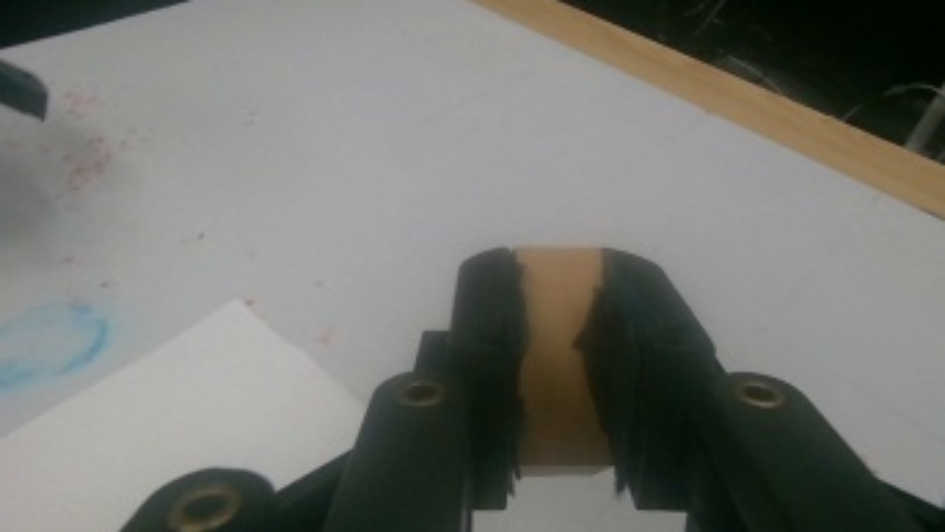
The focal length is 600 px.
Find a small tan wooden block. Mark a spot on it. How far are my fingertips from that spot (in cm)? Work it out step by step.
Where the fingertips would meet: pixel (553, 318), depth ≈ 11.2 cm
Small tan wooden block: pixel (566, 442), depth ≈ 8.8 cm
Forward = object depth - fingertip depth = 8.8 - 11.2 = -2.4 cm
Right of the fingertips ≈ 0.0 cm
Down from the fingertips ≈ 1.7 cm
Distance = √(forward² + right² + down²) = √((-2.4)² + 0.0² + 1.7²) = 2.9 cm
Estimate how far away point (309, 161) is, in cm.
35.4
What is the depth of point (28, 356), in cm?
25.4
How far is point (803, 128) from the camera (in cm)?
43.0
